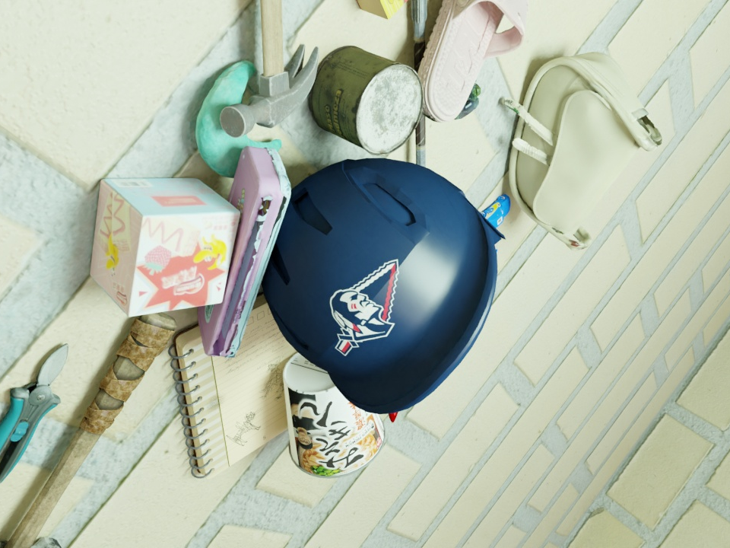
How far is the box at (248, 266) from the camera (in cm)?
65.3
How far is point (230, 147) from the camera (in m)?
0.617
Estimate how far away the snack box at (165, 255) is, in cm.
60.7
